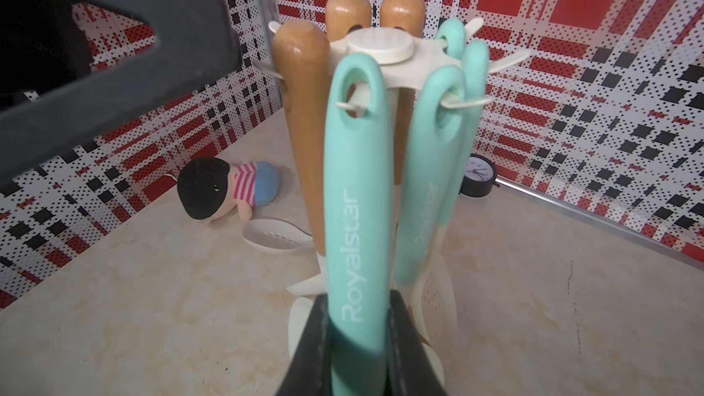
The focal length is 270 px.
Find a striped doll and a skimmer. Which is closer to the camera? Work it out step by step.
Striped doll: at (224, 189), depth ≈ 50.5 cm
Skimmer: at (357, 216), depth ≈ 7.5 cm
Comparison: 7.5 < 50.5
Answer: skimmer
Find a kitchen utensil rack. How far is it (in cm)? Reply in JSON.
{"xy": [378, 42], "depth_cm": 10.3}
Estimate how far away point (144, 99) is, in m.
0.062
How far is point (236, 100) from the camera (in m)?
0.736
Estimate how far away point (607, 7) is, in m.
0.396
